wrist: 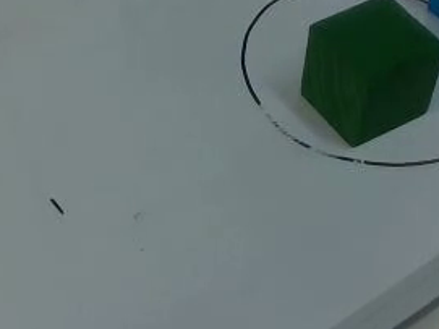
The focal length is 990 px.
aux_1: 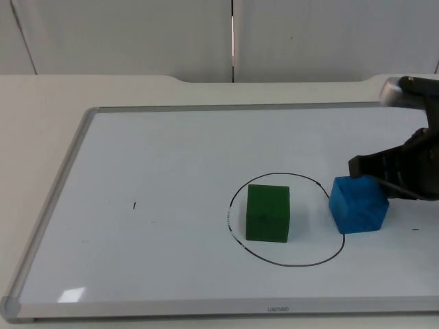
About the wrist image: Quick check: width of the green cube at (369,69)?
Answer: 7.2cm.
